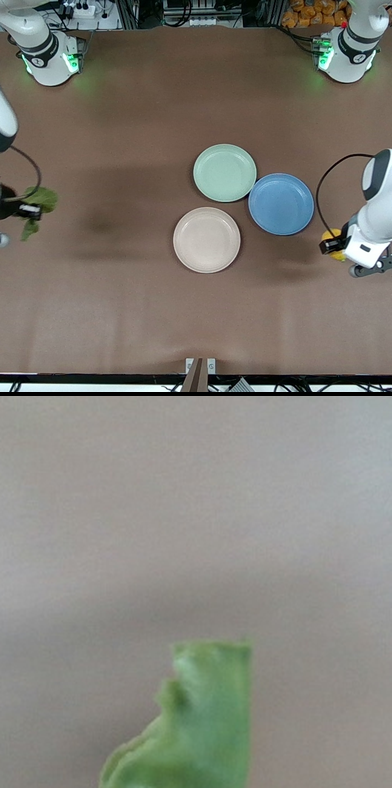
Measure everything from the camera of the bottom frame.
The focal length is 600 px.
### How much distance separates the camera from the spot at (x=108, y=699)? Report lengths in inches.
15.7 inches.

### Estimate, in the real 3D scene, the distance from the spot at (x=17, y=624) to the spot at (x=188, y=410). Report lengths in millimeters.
178 millimeters.

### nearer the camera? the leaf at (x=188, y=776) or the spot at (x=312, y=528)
The leaf at (x=188, y=776).

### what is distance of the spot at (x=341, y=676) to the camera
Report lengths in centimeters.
37.0 centimeters.

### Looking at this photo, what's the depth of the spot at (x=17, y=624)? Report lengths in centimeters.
40.6 centimeters.

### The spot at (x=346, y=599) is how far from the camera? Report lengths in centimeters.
36.6 centimeters.

